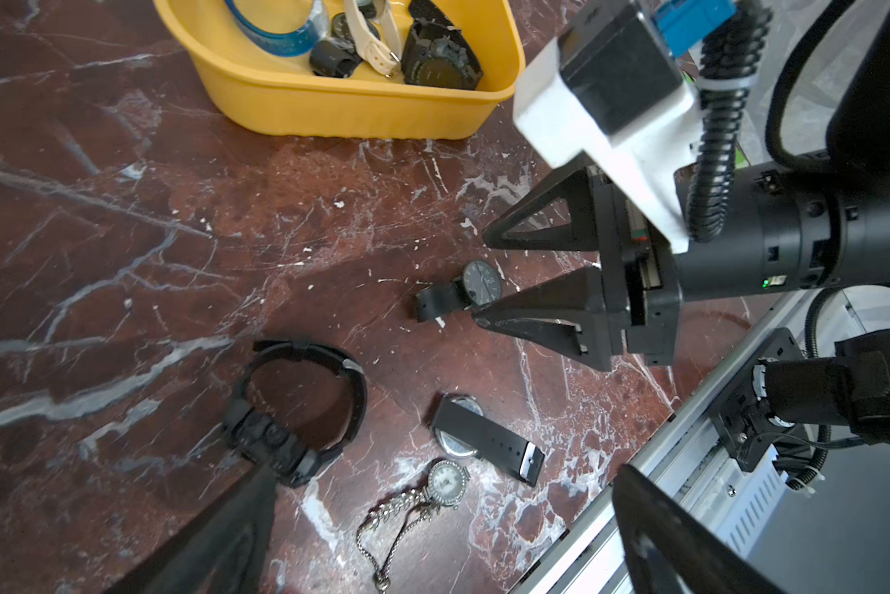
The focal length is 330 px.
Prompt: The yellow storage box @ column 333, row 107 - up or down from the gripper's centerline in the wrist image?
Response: up

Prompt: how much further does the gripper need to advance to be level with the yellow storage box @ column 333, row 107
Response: 191 mm

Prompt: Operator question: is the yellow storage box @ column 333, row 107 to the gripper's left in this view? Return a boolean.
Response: true

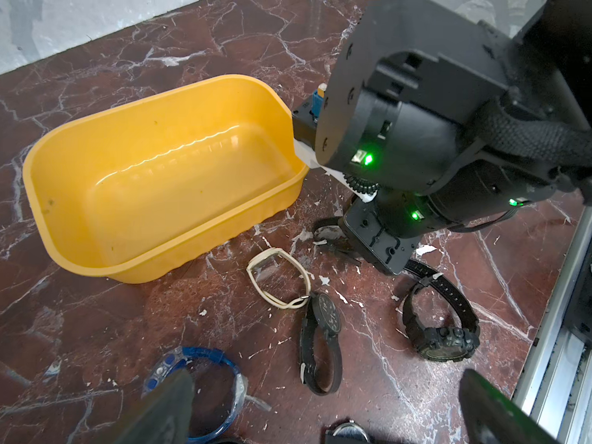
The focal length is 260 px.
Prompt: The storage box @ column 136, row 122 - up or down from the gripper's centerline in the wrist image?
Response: up

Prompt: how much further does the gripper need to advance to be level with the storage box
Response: 243 mm

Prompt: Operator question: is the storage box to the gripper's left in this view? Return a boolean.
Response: true

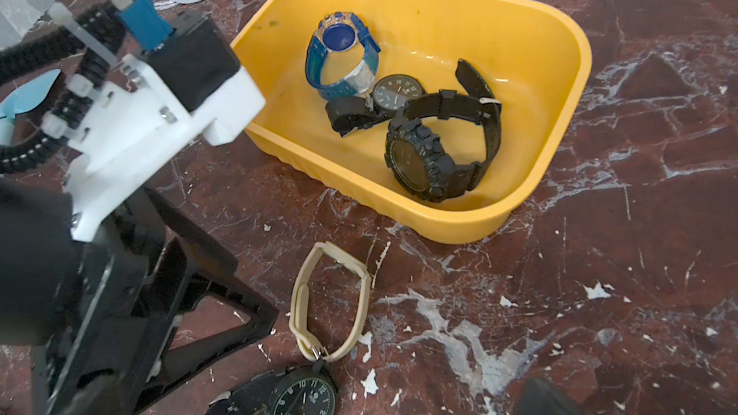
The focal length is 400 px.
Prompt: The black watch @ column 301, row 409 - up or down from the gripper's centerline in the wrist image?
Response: down

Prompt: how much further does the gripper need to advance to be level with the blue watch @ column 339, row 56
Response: 319 mm

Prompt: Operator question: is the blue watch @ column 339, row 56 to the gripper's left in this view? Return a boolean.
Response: false

